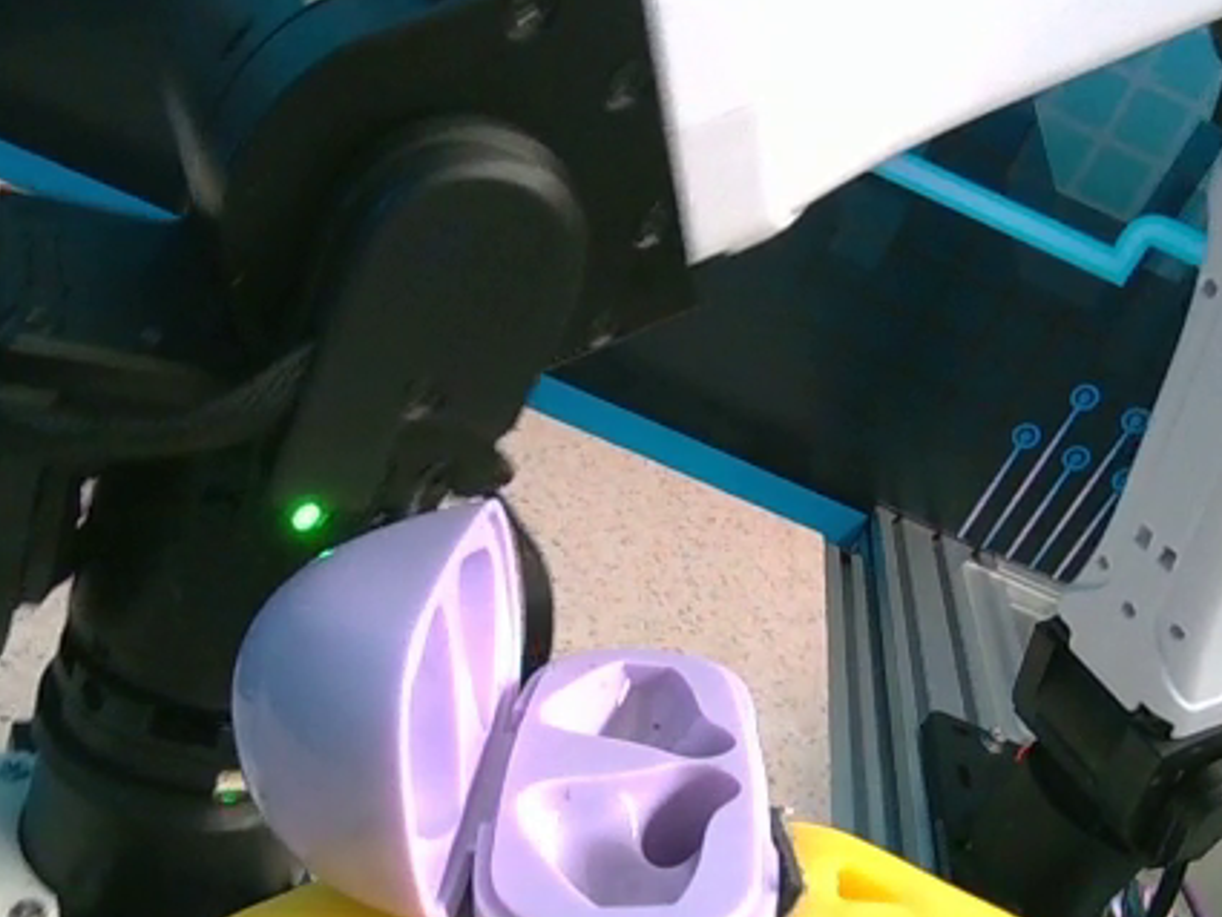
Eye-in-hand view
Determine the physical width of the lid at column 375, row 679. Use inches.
0.8

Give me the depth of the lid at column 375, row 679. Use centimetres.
7.3

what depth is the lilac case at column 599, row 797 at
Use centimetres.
8.0

